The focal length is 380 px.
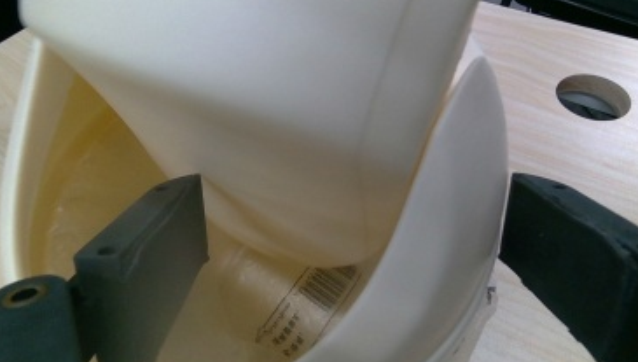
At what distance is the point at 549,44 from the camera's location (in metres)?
0.322

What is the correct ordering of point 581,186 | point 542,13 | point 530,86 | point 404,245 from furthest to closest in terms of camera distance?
point 542,13 > point 530,86 > point 581,186 > point 404,245

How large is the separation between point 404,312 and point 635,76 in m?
0.343

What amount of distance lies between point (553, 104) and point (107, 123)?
0.977 ft

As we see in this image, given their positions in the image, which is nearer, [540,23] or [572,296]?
[572,296]

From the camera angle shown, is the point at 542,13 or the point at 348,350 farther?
the point at 542,13

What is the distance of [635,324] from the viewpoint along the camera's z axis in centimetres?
6.5

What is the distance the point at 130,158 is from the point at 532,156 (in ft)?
0.817

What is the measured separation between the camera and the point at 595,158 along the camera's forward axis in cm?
25.5

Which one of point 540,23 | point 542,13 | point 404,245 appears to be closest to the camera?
point 404,245

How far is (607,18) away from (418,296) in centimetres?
92.4

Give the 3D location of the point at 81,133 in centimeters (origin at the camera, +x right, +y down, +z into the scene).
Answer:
(-7.6, -1.5, 12.1)

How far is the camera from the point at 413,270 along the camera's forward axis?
0.063 m

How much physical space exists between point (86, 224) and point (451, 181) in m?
0.115

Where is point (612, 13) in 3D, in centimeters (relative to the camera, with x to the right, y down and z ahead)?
(56.8, -32.5, 71.6)

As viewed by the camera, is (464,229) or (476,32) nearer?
(464,229)

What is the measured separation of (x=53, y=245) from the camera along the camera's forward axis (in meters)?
0.107

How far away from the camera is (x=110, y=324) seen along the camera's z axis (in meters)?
0.064

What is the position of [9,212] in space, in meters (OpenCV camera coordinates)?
(-0.076, 0.008, 0.093)

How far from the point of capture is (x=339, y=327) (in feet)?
0.212

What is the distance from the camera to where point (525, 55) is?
1.043 feet

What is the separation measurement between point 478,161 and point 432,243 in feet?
0.055

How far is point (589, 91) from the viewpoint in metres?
0.299
